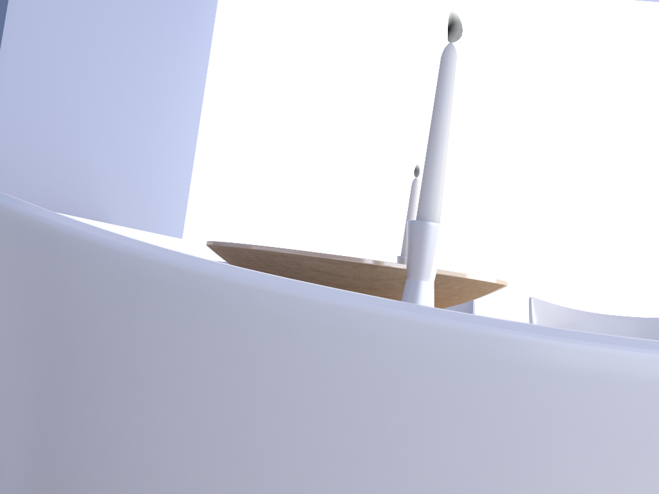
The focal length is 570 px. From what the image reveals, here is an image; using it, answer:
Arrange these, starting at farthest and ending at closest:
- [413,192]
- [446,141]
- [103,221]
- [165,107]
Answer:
[165,107], [103,221], [413,192], [446,141]

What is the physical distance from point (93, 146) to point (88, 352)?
8.23 feet

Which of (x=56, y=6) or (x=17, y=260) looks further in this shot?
(x=56, y=6)

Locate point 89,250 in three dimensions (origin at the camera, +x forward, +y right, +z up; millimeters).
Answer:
(188, -79, -1)

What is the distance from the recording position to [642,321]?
1637mm

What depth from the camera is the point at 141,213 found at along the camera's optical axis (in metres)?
3.01

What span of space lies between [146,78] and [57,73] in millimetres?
748

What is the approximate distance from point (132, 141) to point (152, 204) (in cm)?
43

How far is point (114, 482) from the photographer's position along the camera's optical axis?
0.19m

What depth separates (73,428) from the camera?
0.20 metres

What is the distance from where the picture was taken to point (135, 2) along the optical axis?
2662 mm

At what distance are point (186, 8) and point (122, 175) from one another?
1.14 meters

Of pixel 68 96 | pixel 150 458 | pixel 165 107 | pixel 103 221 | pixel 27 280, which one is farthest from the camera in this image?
pixel 165 107

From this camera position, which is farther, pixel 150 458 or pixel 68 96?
pixel 68 96

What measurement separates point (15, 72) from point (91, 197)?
0.69 metres

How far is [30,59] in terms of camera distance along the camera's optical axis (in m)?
1.99

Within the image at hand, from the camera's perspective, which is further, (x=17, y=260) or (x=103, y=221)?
(x=103, y=221)

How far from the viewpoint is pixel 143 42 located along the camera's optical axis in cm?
279

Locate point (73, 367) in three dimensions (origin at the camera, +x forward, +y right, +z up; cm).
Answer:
(20, -9, -4)

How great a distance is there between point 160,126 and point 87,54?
786mm

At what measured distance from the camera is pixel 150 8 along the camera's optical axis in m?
2.81

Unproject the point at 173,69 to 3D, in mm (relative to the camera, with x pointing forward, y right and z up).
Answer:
(3175, -868, 986)

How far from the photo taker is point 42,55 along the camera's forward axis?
6.73 ft
